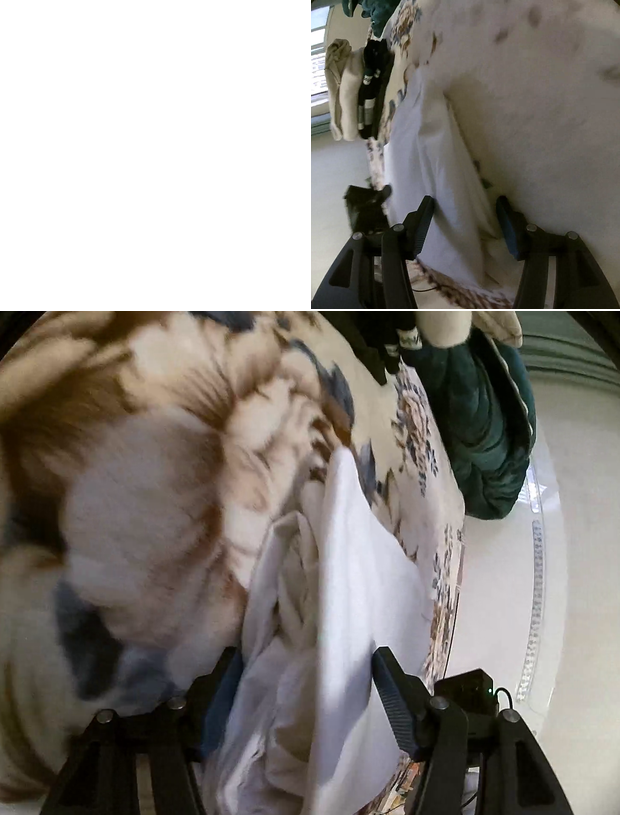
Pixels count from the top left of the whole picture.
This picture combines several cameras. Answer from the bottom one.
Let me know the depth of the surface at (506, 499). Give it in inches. That's 29.0 inches.
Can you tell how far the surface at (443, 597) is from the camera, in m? 0.522 meters from the camera.
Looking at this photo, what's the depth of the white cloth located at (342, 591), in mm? Estimated at 108 millimeters.
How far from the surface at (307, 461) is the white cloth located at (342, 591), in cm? About 7.5 centimeters apart.
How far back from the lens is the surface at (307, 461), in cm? Looks like 13.6 centimeters.
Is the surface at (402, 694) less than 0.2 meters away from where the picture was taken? Yes
